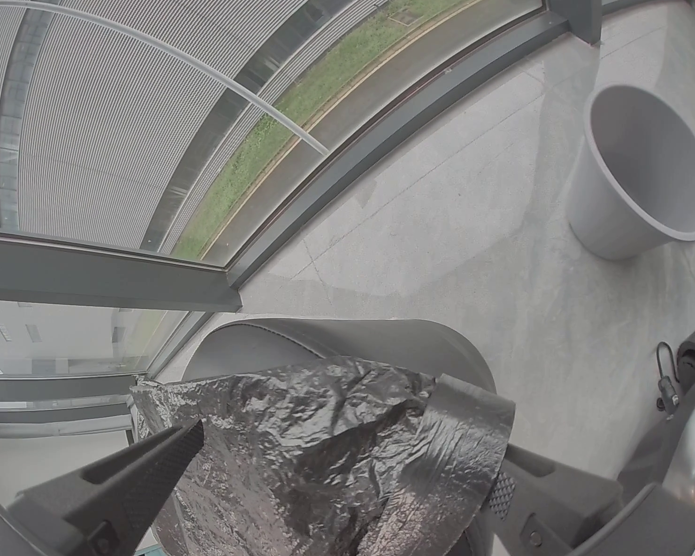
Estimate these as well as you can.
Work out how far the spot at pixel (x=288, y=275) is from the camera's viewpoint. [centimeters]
75.2 cm

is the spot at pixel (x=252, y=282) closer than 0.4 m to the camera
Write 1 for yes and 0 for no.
0

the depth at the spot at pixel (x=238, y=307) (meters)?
0.851 m

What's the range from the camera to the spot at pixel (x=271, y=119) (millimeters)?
496 mm

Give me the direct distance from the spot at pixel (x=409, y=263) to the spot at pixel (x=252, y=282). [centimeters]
56.2 cm

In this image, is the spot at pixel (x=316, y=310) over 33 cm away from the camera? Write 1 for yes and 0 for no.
1

